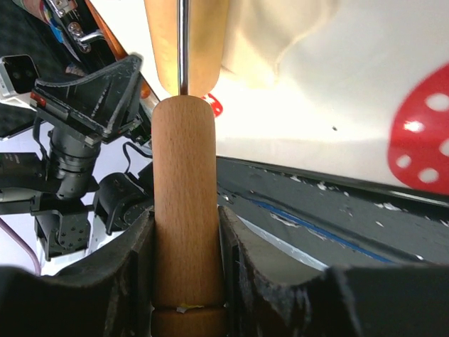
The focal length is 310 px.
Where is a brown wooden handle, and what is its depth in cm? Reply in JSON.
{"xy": [187, 280], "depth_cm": 10.8}
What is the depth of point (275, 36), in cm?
14.8
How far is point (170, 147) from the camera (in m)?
0.129
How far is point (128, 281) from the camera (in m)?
0.080
